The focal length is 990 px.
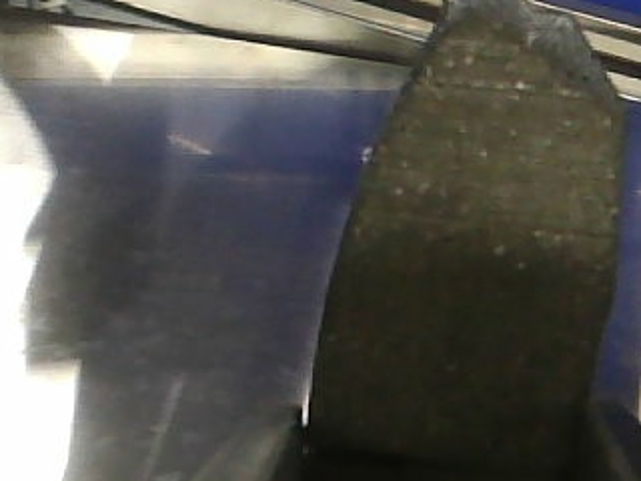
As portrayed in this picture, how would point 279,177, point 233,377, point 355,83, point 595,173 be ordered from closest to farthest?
point 595,173, point 233,377, point 279,177, point 355,83

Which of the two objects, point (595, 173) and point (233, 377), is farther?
point (233, 377)

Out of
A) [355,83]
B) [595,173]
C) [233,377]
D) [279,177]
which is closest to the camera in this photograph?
[595,173]

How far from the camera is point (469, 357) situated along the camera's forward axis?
114 millimetres

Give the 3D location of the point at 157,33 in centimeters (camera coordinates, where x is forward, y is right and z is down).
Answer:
(73.5, -11.7, -15.0)

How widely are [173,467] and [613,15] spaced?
44.6cm

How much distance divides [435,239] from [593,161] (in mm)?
20

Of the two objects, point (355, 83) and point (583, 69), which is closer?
point (583, 69)

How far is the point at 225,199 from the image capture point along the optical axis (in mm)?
556

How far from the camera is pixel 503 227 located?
0.11m

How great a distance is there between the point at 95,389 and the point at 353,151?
0.743 ft

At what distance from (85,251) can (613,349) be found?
26.8 centimetres

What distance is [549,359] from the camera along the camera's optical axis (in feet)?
0.36

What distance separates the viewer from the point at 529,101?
11.4 cm

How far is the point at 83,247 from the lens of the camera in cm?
52.4

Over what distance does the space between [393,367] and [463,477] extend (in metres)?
0.02

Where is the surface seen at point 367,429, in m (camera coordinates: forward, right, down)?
(0.120, 0.006, 0.023)

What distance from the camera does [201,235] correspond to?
0.53 metres

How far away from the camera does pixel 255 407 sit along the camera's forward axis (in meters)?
0.43

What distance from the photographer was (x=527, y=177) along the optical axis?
0.365 feet

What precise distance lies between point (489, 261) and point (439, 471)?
0.03m

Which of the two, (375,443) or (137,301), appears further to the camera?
(137,301)

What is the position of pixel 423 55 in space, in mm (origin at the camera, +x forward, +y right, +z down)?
(121, 13, -23)
